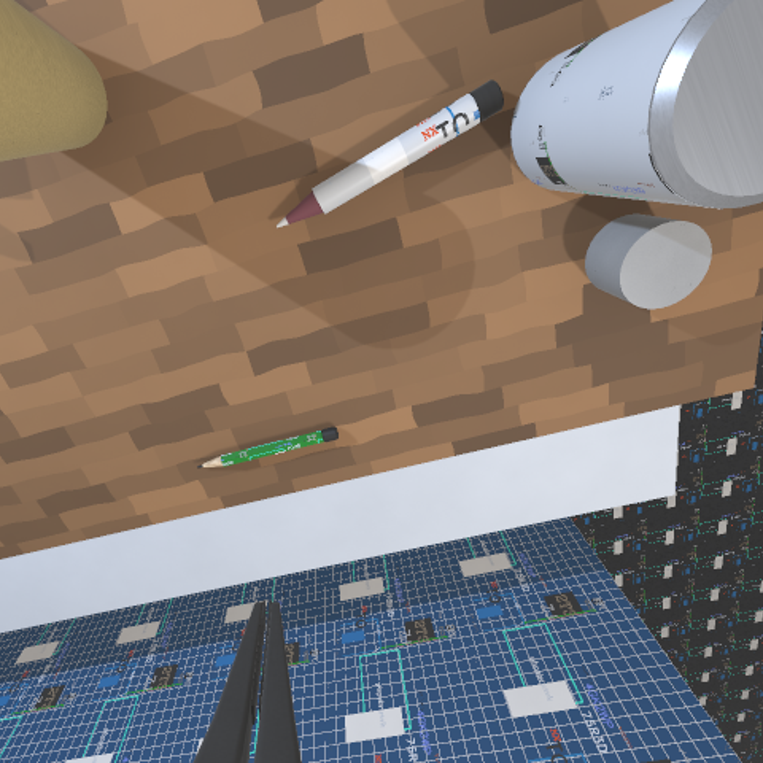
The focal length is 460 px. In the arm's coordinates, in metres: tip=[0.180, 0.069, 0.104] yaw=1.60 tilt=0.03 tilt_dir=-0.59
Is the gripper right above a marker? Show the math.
Marker: pixel (399, 151)
Going straight down, the gripper lands at: (297, 370)
Offset right in the picture ≈ 0.055 m
Offset up in the picture ≈ 0.130 m
Picture right, in the arm's axes = (cos(yaw), sin(yaw)) = (cos(1.60), sin(1.60)) = (-0.029, 1.000)
Picture up, in the arm's axes = (-sin(yaw), cos(yaw)) = (-1.000, -0.029)
Move = offset right × picture right + offset up × picture up = 0.055 × (-0.029, 1.000) + 0.130 × (-1.000, -0.029) = (-0.132, 0.051) m
Goal = tip + move = (0.180, 0.069) + (-0.132, 0.051) = (0.048, 0.120) m
Distance to move = √((-0.132)² + 0.051²) = 0.142 m
Lined up (within 0.02 m)? 0.142 ≥ 0.02, so no
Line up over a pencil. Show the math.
Pencil: pixel (274, 447)
Going straight down, the gripper lands at: (297, 370)
Offset right in the picture ≈ -0.016 m
Offset up in the picture ≈ -0.057 m
Picture right, in the arm's axes = (cos(yaw), sin(yaw)) = (cos(1.60), sin(1.60)) = (-0.029, 1.000)
Picture up, in the arm's axes = (-sin(yaw), cos(yaw)) = (-1.000, -0.029)
Move = offset right × picture right + offset up × picture up = -0.016 × (-0.029, 1.000) + (-0.057) × (-1.000, -0.029) = (0.057, -0.014) m
Goal = tip + move = (0.180, 0.069) + (0.057, -0.014) = (0.237, 0.055) m
Distance to move = √(0.057² + (-0.014)²) = 0.059 m
Lined up to begin with (within 0.02 m)? 0.059 ≥ 0.02, so no
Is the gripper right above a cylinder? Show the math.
Cylinder: pixel (649, 259)
Going straight down, the gripper lands at: (297, 370)
Offset right in the picture ≈ 0.185 m
Offset up in the picture ≈ 0.082 m
Picture right, in the arm's axes = (cos(yaw), sin(yaw)) = (cos(1.60), sin(1.60)) = (-0.029, 1.000)
Picture up, in the arm's axes = (-sin(yaw), cos(yaw)) = (-1.000, -0.029)
Move = offset right × picture right + offset up × picture up = 0.185 × (-0.029, 1.000) + 0.082 × (-1.000, -0.029) = (-0.087, 0.183) m
Goal = tip + move = (0.180, 0.069) + (-0.087, 0.183) = (0.093, 0.252) m
Distance to move = √((-0.087)² + 0.183²) = 0.203 m
Lined up (within 0.02 m)? 0.203 ≥ 0.02, so no
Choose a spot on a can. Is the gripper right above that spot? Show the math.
Can: pixel (682, 105)
Going straight down, the gripper lands at: (297, 370)
Offset right in the picture ≈ 0.120 m
Offset up in the picture ≈ 0.142 m
Picture right, in the arm's axes = (cos(yaw), sin(yaw)) = (cos(1.60), sin(1.60)) = (-0.029, 1.000)
Picture up, in the arm's axes = (-sin(yaw), cos(yaw)) = (-1.000, -0.029)
Move = offset right × picture right + offset up × picture up = 0.120 × (-0.029, 1.000) + 0.142 × (-1.000, -0.029) = (-0.145, 0.116) m
Goal = tip + move = (0.180, 0.069) + (-0.145, 0.116) = (0.035, 0.185) m
Distance to move = √((-0.145)² + 0.116²) = 0.186 m
Lined up (within 0.02 m)? 0.186 ≥ 0.02, so no
